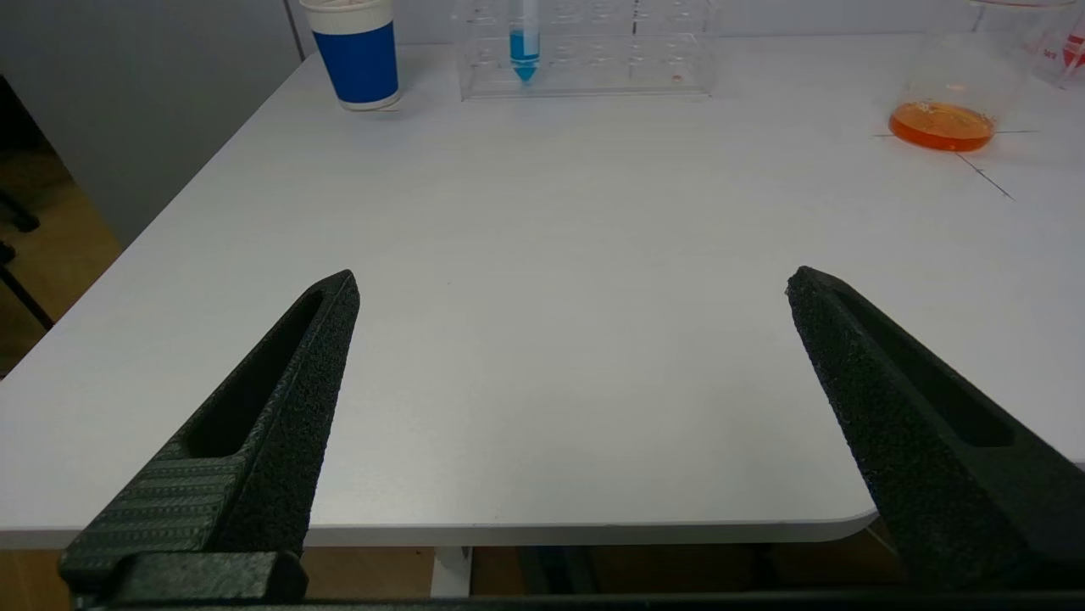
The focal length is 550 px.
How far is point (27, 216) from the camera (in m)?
1.82
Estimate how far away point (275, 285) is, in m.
0.33
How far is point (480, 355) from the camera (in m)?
0.28
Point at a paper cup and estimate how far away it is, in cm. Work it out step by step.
Location: (370, 45)
Edges: (322, 56), (394, 50)
Size in pixels = √((394 - 322)² + (56 - 50)²) = 72 px
True size ≈ 6.3 cm
Distance = focal length · true size / size in pixels = 550 · 6.3 / 72 = 48.1 cm
